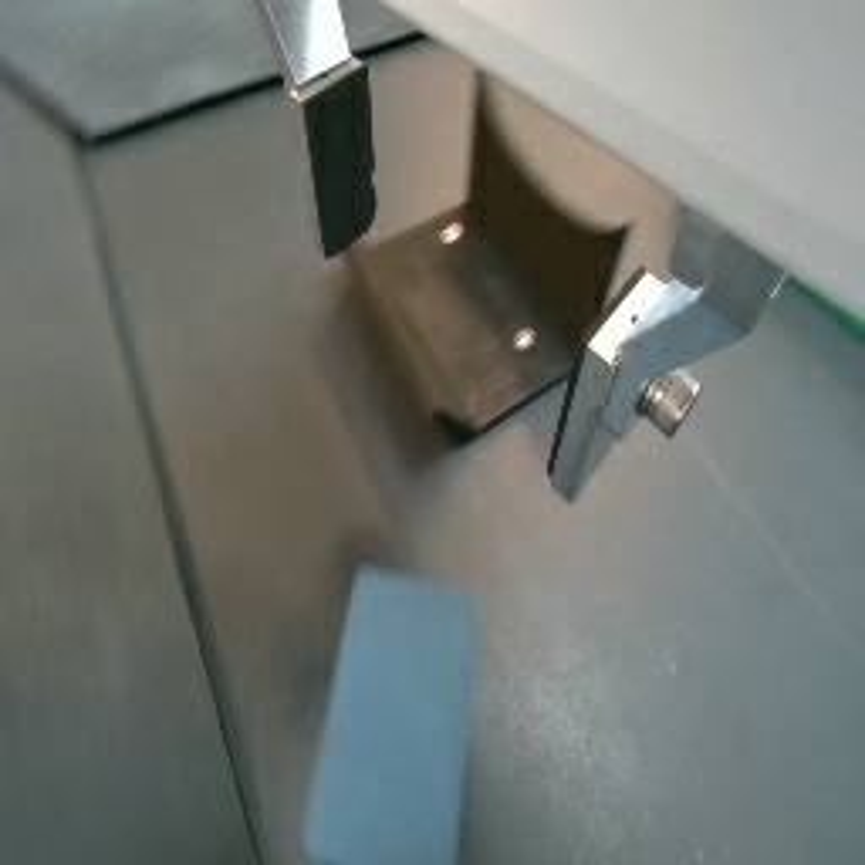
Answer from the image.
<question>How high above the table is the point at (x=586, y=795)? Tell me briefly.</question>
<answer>It's 0.0 cm up.</answer>
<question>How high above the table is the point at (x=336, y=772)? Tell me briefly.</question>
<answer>It's 10.0 cm up.</answer>
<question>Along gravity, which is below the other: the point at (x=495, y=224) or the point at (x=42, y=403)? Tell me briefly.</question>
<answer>The point at (x=495, y=224) is lower.</answer>
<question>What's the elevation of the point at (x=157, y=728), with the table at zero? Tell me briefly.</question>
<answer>Its height is 2.8 cm.</answer>
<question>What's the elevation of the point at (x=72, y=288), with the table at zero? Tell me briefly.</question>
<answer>It's 2.3 cm up.</answer>
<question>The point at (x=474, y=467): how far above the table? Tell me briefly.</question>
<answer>It's 0.0 cm up.</answer>
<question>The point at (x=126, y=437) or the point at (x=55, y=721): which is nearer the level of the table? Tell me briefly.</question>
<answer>It's the point at (x=126, y=437).</answer>
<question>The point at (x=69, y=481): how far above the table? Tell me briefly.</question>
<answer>Its height is 3.7 cm.</answer>
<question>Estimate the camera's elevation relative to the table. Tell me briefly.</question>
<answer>The camera is at 22.7 cm.</answer>
